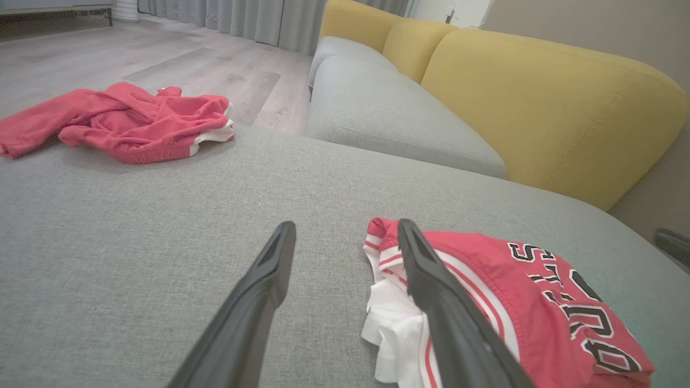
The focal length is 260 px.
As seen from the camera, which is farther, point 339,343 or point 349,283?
point 349,283

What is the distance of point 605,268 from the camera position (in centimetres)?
33.4

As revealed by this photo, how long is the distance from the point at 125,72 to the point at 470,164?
185.2cm

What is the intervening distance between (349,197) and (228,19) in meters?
3.881

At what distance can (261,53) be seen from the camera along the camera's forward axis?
2.764 m

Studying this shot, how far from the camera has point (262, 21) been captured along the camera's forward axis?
3.152m

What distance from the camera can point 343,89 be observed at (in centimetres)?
85.2

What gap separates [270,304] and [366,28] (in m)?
2.979

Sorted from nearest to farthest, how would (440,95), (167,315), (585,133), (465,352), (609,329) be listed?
(465,352) < (167,315) < (609,329) < (585,133) < (440,95)

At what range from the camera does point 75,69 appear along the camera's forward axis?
1299 millimetres

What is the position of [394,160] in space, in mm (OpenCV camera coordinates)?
(85, -76, 446)

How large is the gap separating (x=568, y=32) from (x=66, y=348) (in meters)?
1.578

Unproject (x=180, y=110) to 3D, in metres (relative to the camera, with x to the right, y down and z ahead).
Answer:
(-0.209, -0.121, 0.329)

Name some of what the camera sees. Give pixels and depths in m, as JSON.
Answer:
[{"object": "yellow backrest", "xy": [539, 97], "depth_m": 0.743}]

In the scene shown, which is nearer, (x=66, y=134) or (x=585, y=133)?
(x=66, y=134)

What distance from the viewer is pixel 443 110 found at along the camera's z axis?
0.950 meters

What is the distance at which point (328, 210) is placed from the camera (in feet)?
0.914

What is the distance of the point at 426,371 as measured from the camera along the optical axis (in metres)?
0.169
